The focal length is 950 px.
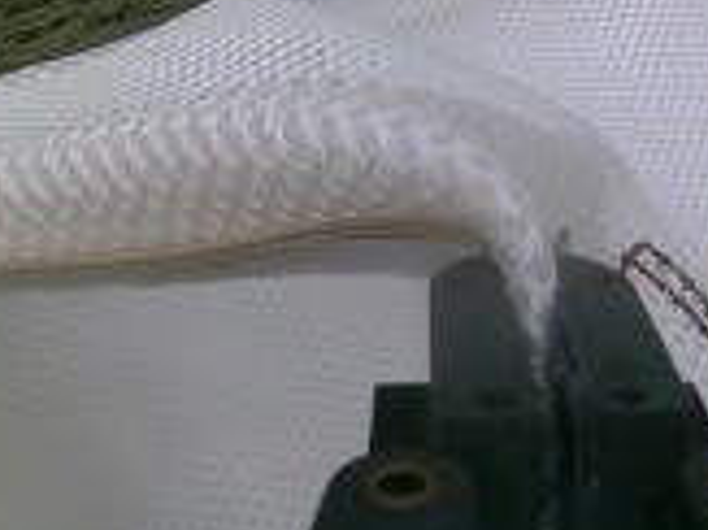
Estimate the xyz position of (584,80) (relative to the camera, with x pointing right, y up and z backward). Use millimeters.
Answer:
(75, 60, -301)

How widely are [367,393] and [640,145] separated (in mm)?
119

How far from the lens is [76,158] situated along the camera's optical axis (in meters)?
0.117

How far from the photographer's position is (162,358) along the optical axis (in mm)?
246

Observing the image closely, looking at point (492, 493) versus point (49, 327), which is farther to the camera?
point (49, 327)

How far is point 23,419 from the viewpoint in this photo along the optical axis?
23.8 centimetres

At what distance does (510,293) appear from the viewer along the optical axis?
104 millimetres

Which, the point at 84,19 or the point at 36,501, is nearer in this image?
the point at 36,501

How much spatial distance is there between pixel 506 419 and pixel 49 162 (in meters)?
0.068

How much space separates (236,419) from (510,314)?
0.493 ft

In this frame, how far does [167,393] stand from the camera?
241 millimetres

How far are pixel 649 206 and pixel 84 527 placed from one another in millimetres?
175

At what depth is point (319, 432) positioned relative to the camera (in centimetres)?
23.4

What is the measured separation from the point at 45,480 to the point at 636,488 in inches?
7.24

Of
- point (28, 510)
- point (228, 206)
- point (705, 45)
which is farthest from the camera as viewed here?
point (705, 45)

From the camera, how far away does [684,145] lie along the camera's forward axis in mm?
285

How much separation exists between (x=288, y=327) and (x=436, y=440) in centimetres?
17.2

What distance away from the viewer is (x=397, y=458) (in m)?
0.075

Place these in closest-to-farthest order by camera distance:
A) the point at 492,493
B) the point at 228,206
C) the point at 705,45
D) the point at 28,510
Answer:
the point at 492,493 < the point at 228,206 < the point at 28,510 < the point at 705,45

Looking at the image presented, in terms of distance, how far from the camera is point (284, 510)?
0.223 m

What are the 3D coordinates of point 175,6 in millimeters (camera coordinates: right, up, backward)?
(-58, 85, -320)

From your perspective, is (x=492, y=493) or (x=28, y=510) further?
(x=28, y=510)

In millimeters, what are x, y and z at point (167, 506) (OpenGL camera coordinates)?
(-43, -56, -225)
